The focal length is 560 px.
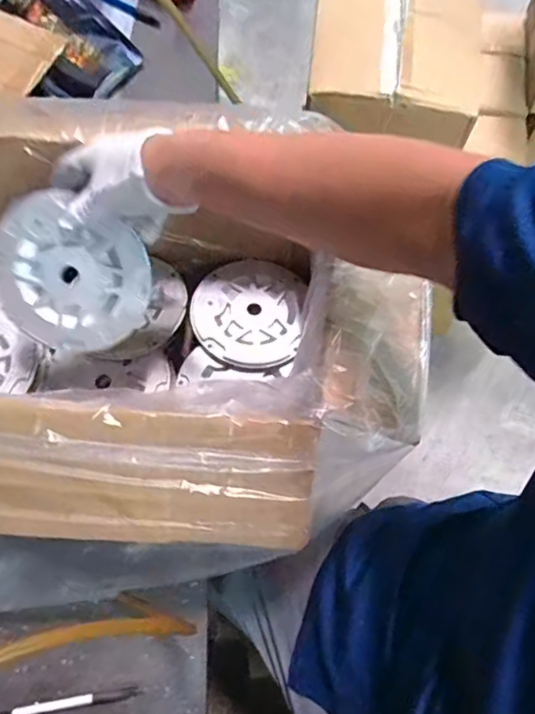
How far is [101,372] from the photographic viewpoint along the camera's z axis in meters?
0.621

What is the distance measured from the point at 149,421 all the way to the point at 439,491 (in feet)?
3.182

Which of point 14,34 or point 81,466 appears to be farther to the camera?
point 14,34

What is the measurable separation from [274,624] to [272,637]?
0.013 meters

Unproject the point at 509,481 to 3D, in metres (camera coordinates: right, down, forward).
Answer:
(0.564, 0.302, 1.238)

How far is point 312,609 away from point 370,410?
0.729 ft

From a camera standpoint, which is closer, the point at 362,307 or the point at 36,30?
the point at 362,307

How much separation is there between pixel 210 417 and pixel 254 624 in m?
0.297

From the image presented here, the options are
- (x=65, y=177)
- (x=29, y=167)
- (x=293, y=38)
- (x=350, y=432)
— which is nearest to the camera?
(x=350, y=432)

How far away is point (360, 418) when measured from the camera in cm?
45.7

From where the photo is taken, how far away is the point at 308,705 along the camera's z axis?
528 millimetres

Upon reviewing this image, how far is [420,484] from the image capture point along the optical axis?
1.238m

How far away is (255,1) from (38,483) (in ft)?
5.883

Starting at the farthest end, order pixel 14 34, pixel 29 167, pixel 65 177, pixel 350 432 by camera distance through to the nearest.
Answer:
pixel 14 34 → pixel 29 167 → pixel 65 177 → pixel 350 432

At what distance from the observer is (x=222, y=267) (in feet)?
2.171

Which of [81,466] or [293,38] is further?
[293,38]

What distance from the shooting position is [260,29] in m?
1.827

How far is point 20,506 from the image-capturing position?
47.2 cm

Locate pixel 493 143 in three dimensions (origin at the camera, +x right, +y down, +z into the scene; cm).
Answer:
(44.8, -39.8, 114.4)

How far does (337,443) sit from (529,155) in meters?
0.975

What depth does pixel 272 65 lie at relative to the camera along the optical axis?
5.951ft

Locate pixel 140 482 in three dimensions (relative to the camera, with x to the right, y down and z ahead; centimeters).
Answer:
(-10.2, 10.9, 45.5)

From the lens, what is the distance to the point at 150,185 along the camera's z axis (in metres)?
0.464
